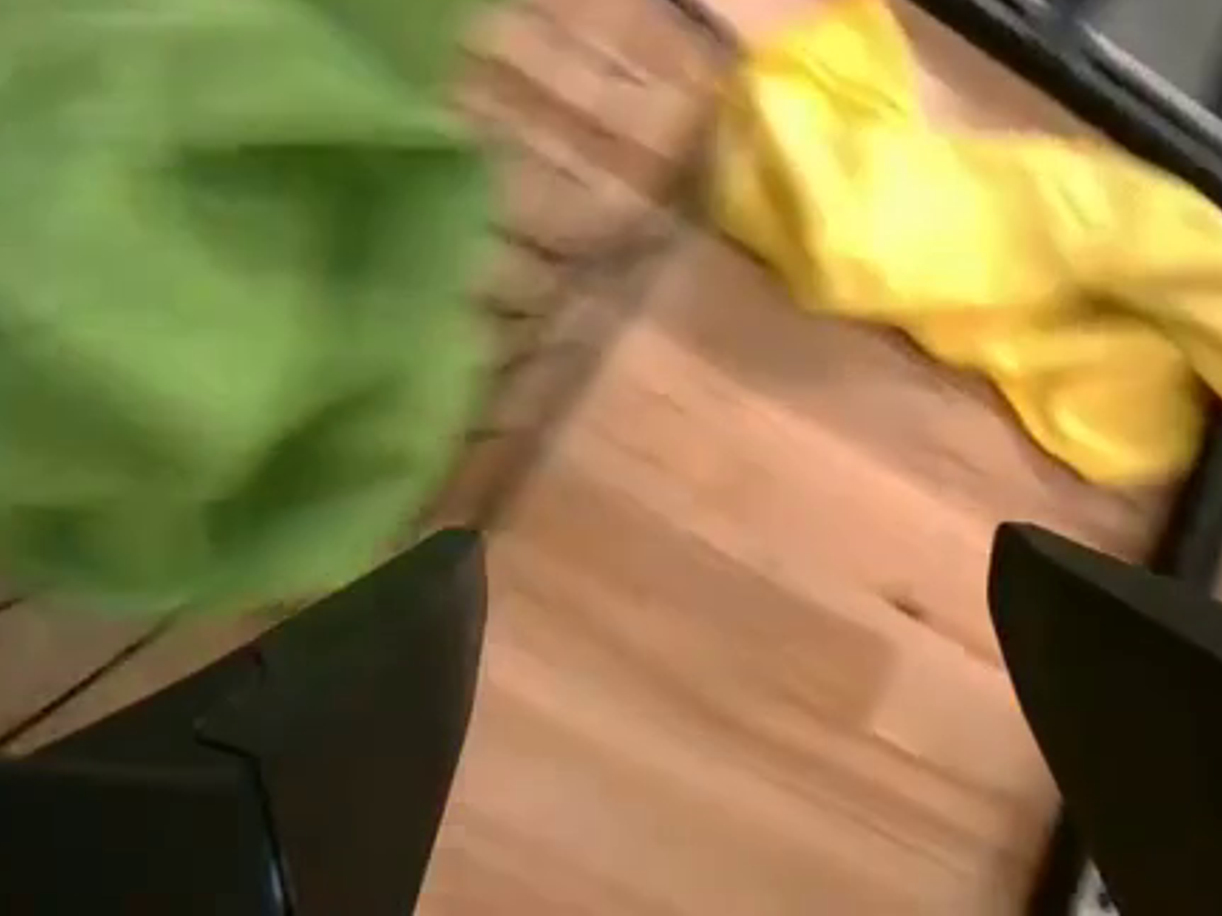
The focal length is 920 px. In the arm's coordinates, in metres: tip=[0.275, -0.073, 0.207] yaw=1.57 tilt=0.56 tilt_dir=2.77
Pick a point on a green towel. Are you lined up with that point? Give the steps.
Green towel: pixel (114, 205)
Spot straight below the gripper: (547, 554)
Gap right in the picture ≈ -0.110 m
Gap up in the picture ≈ 0.076 m
Picture right, in the arm's axes = (cos(yaw), sin(yaw)) = (cos(1.57), sin(1.57)) = (0.001, 1.000)
Picture up, in the arm's axes = (-sin(yaw), cos(yaw)) = (-1.000, 0.001)
Move = gap right × picture right + gap up × picture up = -0.110 × (0.001, 1.000) + 0.076 × (-1.000, 0.001) = (-0.076, -0.110) m
New position = tip + move = (0.275, -0.073) + (-0.076, -0.110) = (0.199, -0.183) m
Length of the move = √((-0.076)² + (-0.110)²) = 0.134 m
Lined up (within 0.02 m)? 0.134 ≥ 0.02, so no
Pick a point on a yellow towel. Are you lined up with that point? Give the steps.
Yellow towel: pixel (1016, 245)
Spot straight below the gripper: (547, 554)
Gap right in the picture ≈ 0.175 m
Gap up in the picture ≈ 0.118 m
Picture right, in the arm's axes = (cos(yaw), sin(yaw)) = (cos(1.57), sin(1.57)) = (0.001, 1.000)
Picture up, in the arm's axes = (-sin(yaw), cos(yaw)) = (-1.000, 0.001)
Move = gap right × picture right + gap up × picture up = 0.175 × (0.001, 1.000) + 0.118 × (-1.000, 0.001) = (-0.118, 0.175) m
New position = tip + move = (0.275, -0.073) + (-0.118, 0.175) = (0.157, 0.102) m
Length of the move = √((-0.118)² + 0.175²) = 0.211 m
Lined up (within 0.02 m)? 0.211 ≥ 0.02, so no
